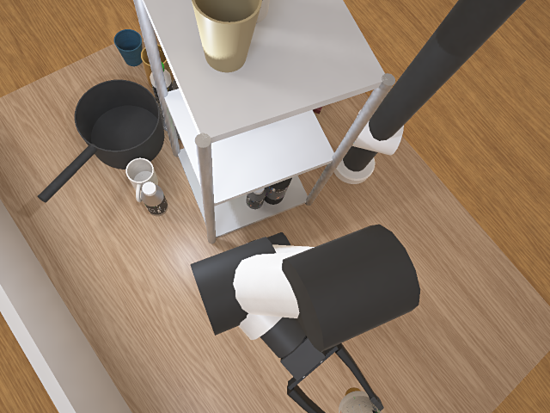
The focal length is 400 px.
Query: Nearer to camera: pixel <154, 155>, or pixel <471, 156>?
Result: pixel <154, 155>
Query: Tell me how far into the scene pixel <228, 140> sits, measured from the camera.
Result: 81.8 cm
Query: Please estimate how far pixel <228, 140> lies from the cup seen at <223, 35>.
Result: 35.7 cm
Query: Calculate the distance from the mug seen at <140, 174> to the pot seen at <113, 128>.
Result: 15.3 cm
